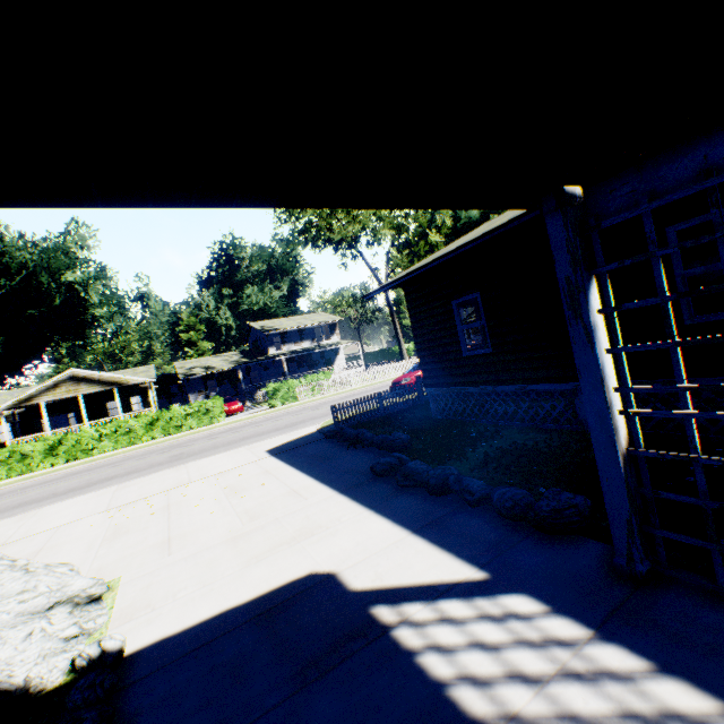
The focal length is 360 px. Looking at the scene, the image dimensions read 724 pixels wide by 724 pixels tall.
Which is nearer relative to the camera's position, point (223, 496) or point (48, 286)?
point (223, 496)

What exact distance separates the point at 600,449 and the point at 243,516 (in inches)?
250

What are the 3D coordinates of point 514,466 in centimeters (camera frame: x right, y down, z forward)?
(279, 192, 663)

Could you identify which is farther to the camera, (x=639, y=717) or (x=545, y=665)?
(x=545, y=665)

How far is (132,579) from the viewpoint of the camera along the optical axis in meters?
5.59

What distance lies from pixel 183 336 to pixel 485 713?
59.8 m

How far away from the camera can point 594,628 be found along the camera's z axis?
2.99 meters

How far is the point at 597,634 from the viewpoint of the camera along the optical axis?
293 cm

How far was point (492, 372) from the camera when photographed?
9477 mm

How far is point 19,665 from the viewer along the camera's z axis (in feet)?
11.8

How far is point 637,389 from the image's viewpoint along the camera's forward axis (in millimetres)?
3184

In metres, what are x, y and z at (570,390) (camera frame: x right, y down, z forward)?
(4.53, 0.63, 7.86)

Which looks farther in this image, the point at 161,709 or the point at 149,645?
the point at 149,645

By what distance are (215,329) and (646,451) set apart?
212ft

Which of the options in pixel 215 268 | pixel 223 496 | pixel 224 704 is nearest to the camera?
pixel 224 704

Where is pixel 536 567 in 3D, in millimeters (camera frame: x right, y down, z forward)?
(1869, 2196, 3871)

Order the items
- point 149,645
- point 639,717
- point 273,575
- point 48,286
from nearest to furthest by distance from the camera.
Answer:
point 639,717
point 149,645
point 273,575
point 48,286

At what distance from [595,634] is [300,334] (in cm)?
4652

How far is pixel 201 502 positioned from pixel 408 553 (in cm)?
604

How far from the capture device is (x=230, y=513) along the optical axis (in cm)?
755

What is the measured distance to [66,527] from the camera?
9.08 meters

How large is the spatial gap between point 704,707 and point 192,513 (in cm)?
837

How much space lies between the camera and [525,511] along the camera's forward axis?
187 inches
